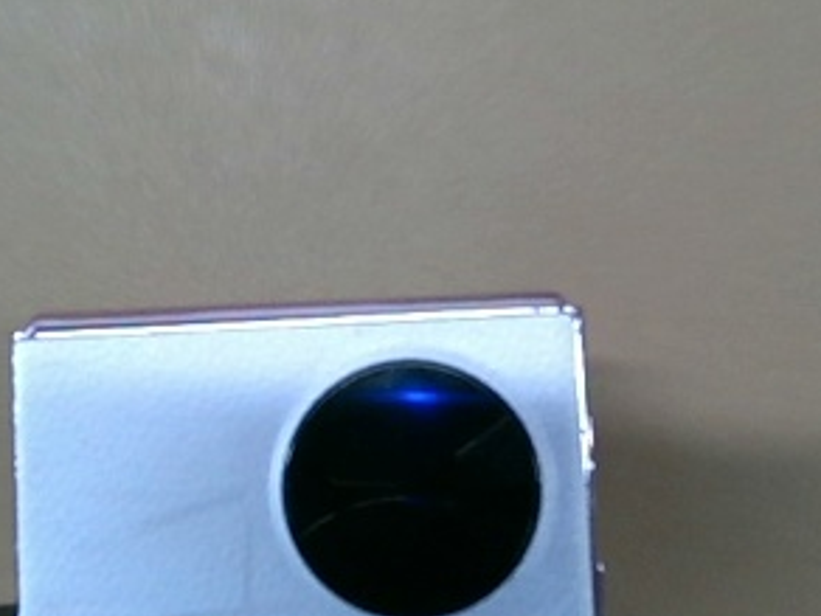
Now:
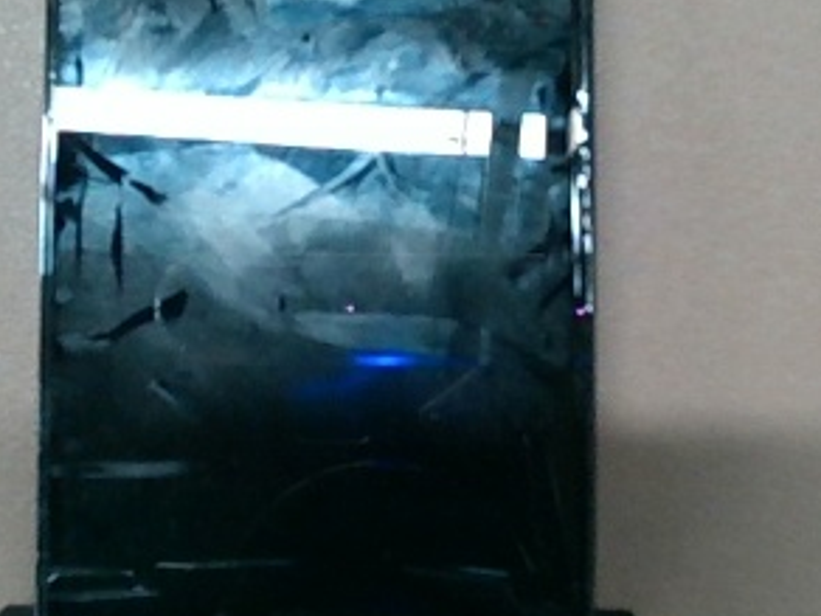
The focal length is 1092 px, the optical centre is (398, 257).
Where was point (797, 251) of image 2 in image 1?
[806, 391]
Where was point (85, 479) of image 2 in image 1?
moved
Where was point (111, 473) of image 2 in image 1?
moved
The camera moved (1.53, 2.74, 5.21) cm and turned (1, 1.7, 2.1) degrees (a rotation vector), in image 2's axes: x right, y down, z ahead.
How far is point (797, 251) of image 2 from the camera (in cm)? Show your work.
Match in image 1: (806, 391)
Lens distortion: small
Without the rotation = (806, 391) rotated by (-1, -1.7, -2.1) degrees = (775, 395)
Shift in y = 395 - 251 = 144 px
Pixels from centre = 395 - 257 = 138 px
Depth = (focal length × move down - pixels from centre × move ahead) / shift = (1092 × 2.74 - 138 × 5.21) / 144 = (2992.08 - 718.98) / 144 = 2273.1 / 144 = 15.8 cm
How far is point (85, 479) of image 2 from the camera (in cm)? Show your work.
Match in image 1: it moved, so can't triangulate
Estimated depth ≈ 14.0 cm
